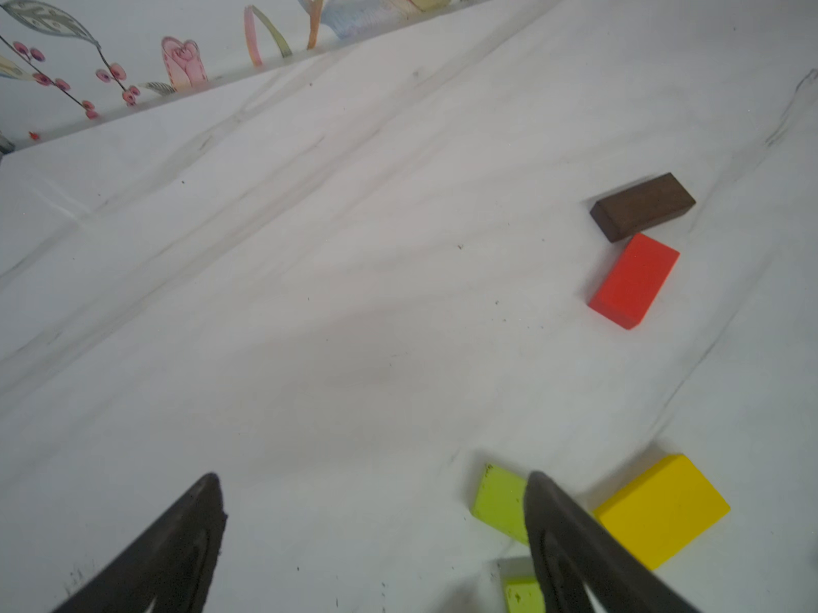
(1) To approach the red block seen at [622, 299] from the side facing the lime-green block seen at [497, 507], do I come in from the right or left, in the camera view?
Options: left | right
Solution: left
(2) Turn the picture a quarter turn counterclockwise: would the lime-green block seen at [497, 507] be above or below the dark brown wooden block seen at [657, 201]?
Options: above | below
Solution: below
(3) If you slide a card upward over the picture from the bottom, which of the yellow block seen at [667, 507] or the red block seen at [622, 299] disappears sooner?
Options: the red block | the yellow block
Solution: the yellow block
